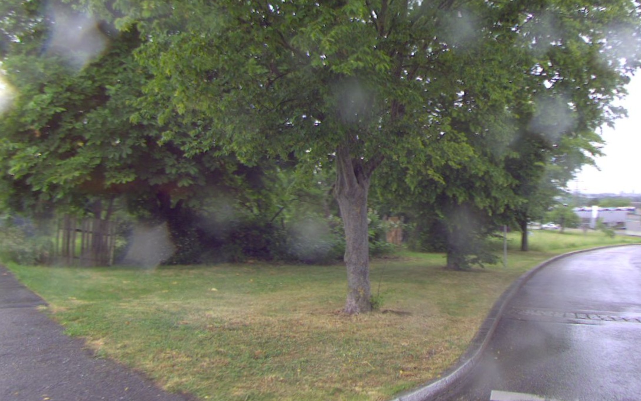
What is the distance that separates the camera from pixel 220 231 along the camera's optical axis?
16856mm

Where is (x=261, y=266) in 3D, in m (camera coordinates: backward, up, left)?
(-13.02, -1.41, 1.27)

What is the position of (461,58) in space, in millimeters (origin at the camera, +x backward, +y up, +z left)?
(-6137, 1469, -1513)

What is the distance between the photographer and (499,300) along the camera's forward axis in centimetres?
930

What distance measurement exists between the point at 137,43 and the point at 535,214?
2619cm

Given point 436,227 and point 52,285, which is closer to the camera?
point 52,285

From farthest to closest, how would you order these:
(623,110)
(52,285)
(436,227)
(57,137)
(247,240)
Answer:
(436,227) → (247,240) → (623,110) → (57,137) → (52,285)

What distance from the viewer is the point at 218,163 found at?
15.9 meters

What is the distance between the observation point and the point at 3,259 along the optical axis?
1171 centimetres

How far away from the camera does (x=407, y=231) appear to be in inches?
972

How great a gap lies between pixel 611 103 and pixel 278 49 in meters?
11.5

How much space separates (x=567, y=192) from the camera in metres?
31.4

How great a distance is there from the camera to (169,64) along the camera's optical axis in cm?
495

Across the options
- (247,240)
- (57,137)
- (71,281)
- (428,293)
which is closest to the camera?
(71,281)

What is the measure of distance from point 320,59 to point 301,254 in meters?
11.8

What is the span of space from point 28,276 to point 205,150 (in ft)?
18.7

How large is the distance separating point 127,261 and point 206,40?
8.90m

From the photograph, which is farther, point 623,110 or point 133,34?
point 623,110

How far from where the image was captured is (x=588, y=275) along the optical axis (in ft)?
49.7

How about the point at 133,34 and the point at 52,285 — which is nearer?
the point at 133,34

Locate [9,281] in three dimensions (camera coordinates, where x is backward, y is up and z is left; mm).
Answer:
(-8804, -1129, 4458)

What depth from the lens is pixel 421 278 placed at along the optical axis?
11775 mm

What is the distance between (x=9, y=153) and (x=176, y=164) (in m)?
3.32
